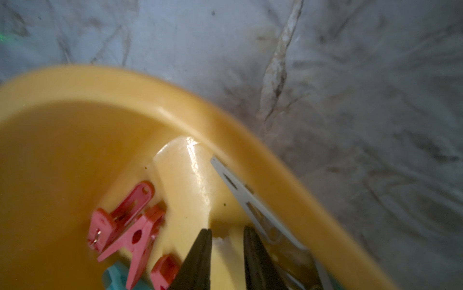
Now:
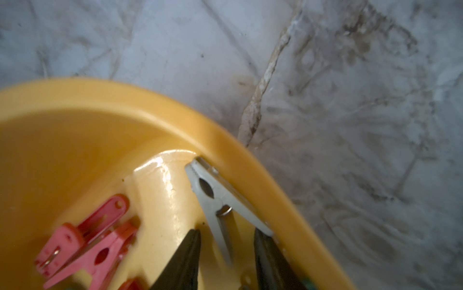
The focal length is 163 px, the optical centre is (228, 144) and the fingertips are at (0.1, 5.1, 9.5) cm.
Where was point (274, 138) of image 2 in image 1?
[303, 98]
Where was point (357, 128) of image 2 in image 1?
[416, 72]
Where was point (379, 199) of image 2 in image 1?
[446, 160]
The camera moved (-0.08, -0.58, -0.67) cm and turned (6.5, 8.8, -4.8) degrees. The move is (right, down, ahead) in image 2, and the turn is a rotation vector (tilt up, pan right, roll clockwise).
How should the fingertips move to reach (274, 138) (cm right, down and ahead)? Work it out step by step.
Match in image 1: (303, 98)
Lens distortion: small, but non-square pixels can throw off triangulation
Estimated depth ≈ 9.6 cm
Right of the camera = (x - centre x) · depth / focal length = (274 - 228) · 9.6 / 163 = 2.7 cm
Down from the camera = (y - centre y) · depth / focal length = (138 - 144) · 9.6 / 163 = -0.4 cm
From the fingertips = (right, down, depth) - fingertips = (2.7, -0.4, 9.6) - (0.1, 5.1, 9.5) = (2.6, -5.5, 0.1) cm
Would the fingertips close on that exact spot? no
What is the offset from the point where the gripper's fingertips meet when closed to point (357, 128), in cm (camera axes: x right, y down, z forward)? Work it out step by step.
Match in image 1: (416, 72)
Lens distortion: small, but non-square pixels can throw off triangulation
Estimated depth ≈ 9.4 cm
Right of the camera = (x - centre x) · depth / focal length = (357 - 228) · 9.4 / 163 = 7.4 cm
Down from the camera = (y - centre y) · depth / focal length = (128 - 144) · 9.4 / 163 = -0.9 cm
From the fingertips = (right, down, depth) - fingertips = (7.4, -0.9, 9.4) - (0.1, 5.1, 9.5) = (7.3, -6.0, -0.1) cm
Would the fingertips close on that exact spot? no
